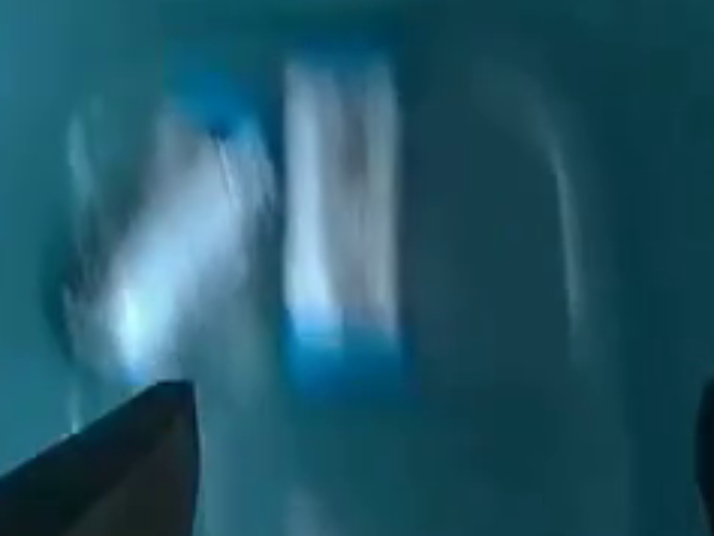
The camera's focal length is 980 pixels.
| front-most of the surface at column 390, row 299, the surface at column 712, row 188 | The surface at column 712, row 188 |
| front-most of the surface at column 685, row 152, the surface at column 390, row 528 | The surface at column 685, row 152 |
| camera range to the surface at column 450, row 19 | 25.8 centimetres |
| the surface at column 317, row 31 camera range | 26.5 centimetres |
| measured depth of the surface at column 486, row 287 | 27.5 centimetres |
| 3D distance between the surface at column 390, row 528 and the surface at column 317, row 31 | 13.7 centimetres |
| range the surface at column 450, row 19 to the surface at column 685, row 152 | 7.3 centimetres |
